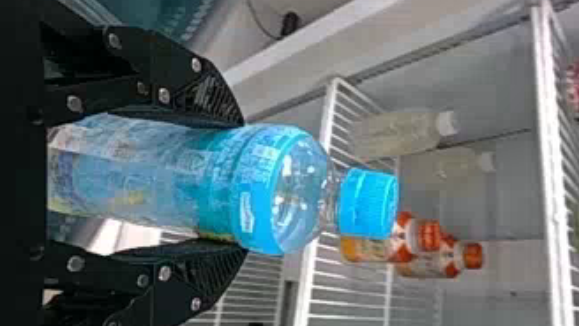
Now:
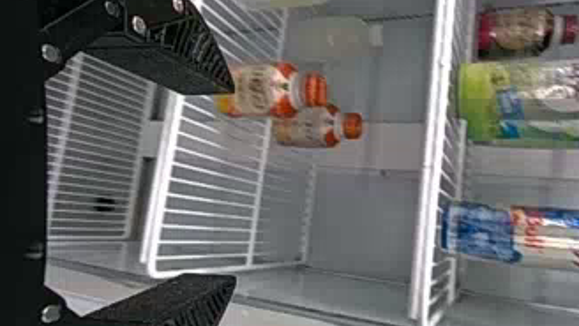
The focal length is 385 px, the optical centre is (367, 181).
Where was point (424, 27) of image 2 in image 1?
[536, 138]
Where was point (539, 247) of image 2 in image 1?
out of view
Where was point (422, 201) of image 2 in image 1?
out of view
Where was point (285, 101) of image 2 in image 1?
[403, 249]
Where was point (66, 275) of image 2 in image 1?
out of view
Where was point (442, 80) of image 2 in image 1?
[560, 237]
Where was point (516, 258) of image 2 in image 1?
out of view
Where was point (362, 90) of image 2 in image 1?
[480, 207]
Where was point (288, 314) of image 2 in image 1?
out of view
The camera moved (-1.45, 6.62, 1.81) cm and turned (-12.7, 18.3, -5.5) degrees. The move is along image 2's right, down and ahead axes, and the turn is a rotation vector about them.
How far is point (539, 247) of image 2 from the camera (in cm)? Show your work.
Same point in image 1: out of view, so can't triangulate
Estimated depth ≈ 31.0 cm
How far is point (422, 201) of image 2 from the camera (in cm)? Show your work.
Same point in image 1: out of view, so can't triangulate
Estimated depth ≈ 30.5 cm
